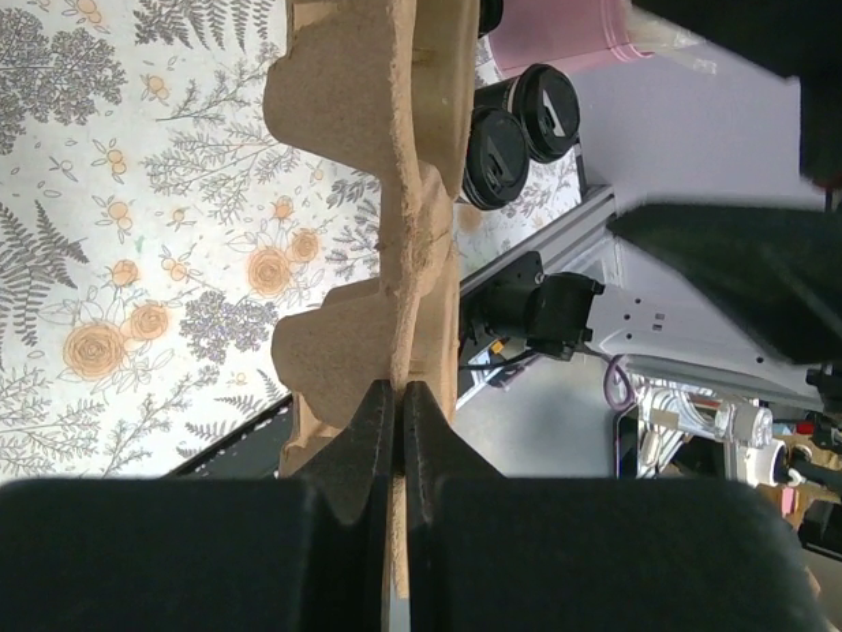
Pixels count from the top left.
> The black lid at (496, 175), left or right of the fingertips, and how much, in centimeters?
Best guess: 7.3cm right.
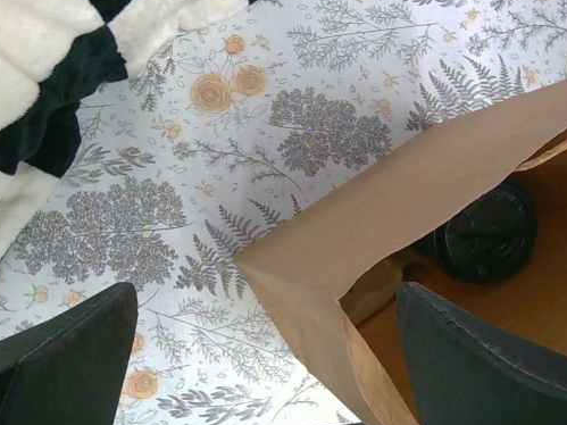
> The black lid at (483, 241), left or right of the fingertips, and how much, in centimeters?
Best guess: 15.9cm right.
